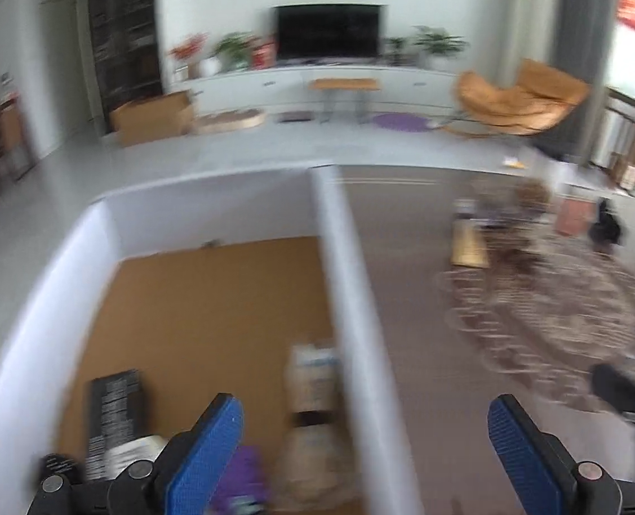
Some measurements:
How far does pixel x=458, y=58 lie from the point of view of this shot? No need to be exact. 2.5 metres.
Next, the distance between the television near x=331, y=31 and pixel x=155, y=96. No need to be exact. 1.5 metres.
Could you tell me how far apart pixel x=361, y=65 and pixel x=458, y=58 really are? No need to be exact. 0.9 metres.
